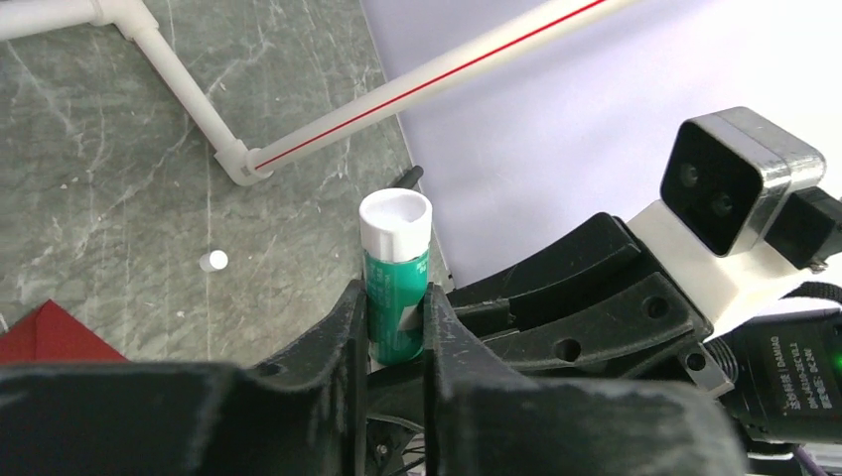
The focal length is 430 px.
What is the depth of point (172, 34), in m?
0.46
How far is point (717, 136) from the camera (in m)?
0.15
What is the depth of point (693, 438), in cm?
3.1
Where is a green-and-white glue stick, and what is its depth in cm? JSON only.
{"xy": [395, 210], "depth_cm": 11.5}
